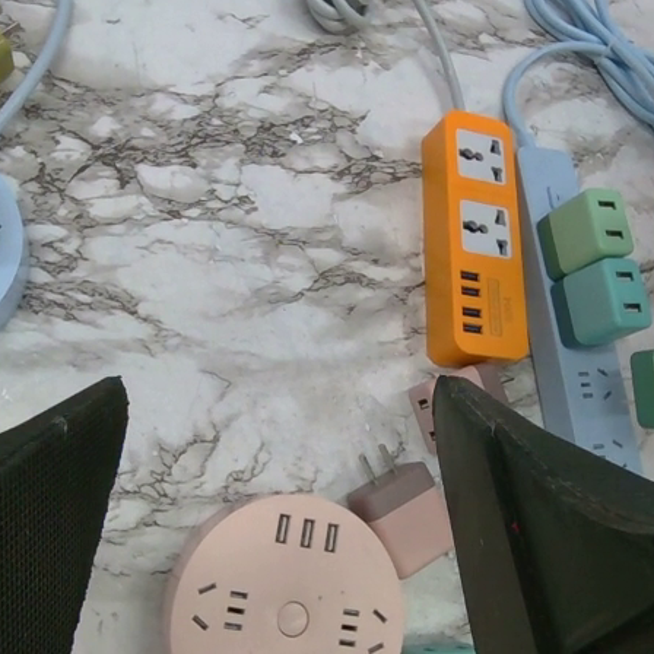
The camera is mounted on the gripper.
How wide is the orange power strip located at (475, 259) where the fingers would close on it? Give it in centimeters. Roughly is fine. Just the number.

6

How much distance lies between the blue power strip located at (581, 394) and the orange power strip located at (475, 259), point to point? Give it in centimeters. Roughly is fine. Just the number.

10

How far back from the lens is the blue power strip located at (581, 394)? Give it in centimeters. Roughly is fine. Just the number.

37

